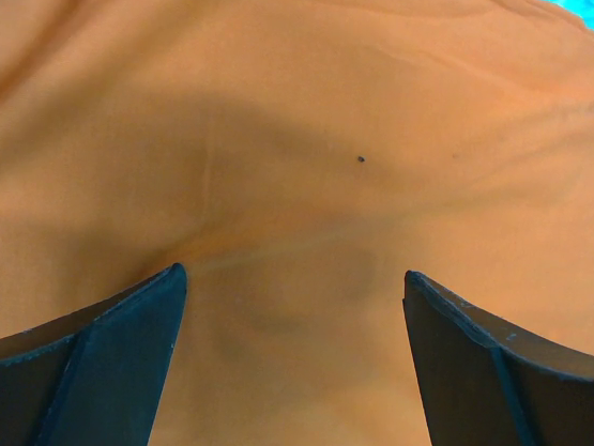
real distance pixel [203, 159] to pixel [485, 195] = 13.8 cm
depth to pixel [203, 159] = 14.9 cm
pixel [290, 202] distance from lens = 16.5 cm
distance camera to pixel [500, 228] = 21.3 cm
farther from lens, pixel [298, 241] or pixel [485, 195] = Pixel [485, 195]
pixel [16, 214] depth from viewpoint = 13.1 cm
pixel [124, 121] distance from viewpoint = 13.7 cm
